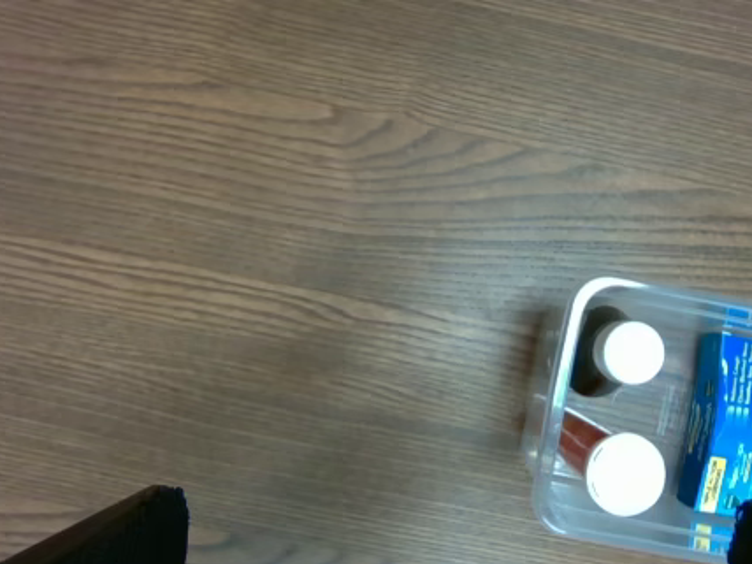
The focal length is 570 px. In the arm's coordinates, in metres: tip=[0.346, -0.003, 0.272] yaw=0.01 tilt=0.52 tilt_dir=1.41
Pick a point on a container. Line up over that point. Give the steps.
Container: at (643, 410)
Where the gripper would land: (414, 392)
Error right in the picture ~ 0.154 m
Error up in the picture ~ -0.013 m
Picture right, in the arm's axes = (cos(yaw), sin(yaw)) = (cos(0.01), sin(0.01)) = (1.000, 0.010)
Picture up, in the arm's axes = (-sin(yaw), cos(yaw)) = (-0.010, 1.000)
Move = error right * picture right + error up * picture up = 0.154 * (1.000, 0.010) + (-0.013) * (-0.010, 1.000) = (0.154, -0.011) m
New position = tip + move = (0.346, -0.003) + (0.154, -0.011) = (0.500, -0.014) m
Length of the move = sqrt(0.154**2 + (-0.011)**2) = 0.154 m
Lined up already (within 0.02 m)? 0.154 >= 0.02, so no
